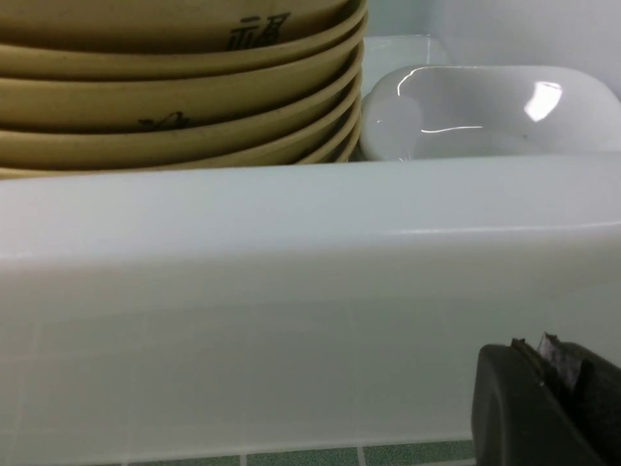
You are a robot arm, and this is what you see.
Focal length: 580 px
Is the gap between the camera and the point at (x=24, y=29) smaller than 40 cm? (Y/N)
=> Y
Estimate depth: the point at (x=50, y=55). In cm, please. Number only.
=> 17.0
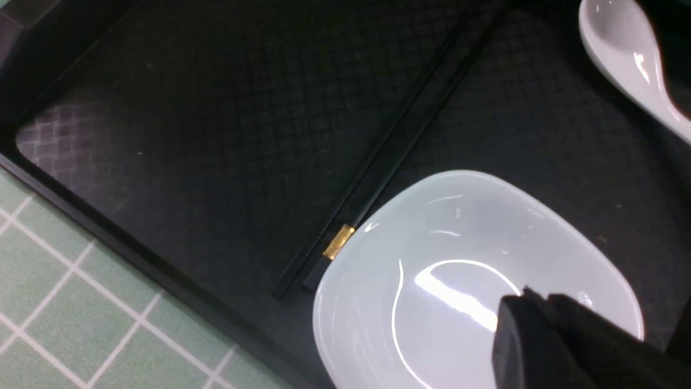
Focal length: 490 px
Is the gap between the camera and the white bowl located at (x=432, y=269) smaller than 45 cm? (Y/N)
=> Y
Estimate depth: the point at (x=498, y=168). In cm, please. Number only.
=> 27.3
